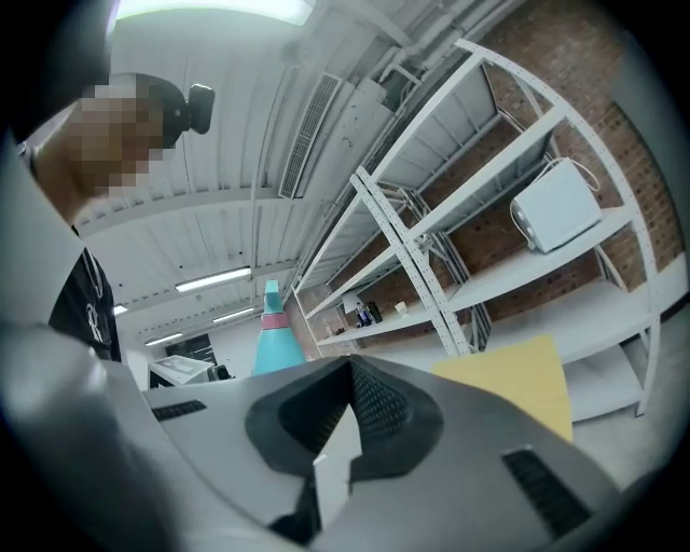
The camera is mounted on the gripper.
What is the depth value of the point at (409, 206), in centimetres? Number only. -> 134.2
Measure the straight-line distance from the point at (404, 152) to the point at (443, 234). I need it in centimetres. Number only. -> 70.6
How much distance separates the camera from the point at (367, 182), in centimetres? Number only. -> 93.9
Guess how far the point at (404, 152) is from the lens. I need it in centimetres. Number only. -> 78.5
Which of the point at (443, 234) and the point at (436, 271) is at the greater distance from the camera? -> point at (436, 271)
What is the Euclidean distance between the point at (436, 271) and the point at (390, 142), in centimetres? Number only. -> 136.1
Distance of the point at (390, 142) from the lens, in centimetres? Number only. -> 135.1
